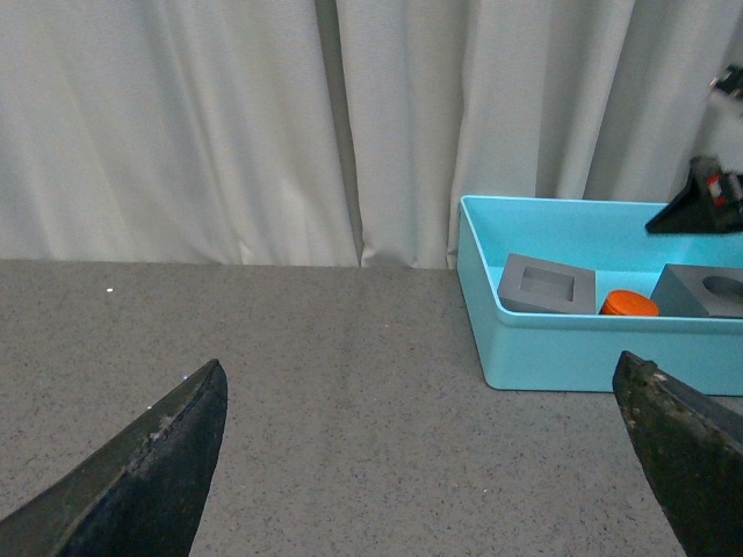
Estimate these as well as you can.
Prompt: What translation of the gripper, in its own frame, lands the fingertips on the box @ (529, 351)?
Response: 13.3 cm right / 19.2 cm down / 25.1 cm forward

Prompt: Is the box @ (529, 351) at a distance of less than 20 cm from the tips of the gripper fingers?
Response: No

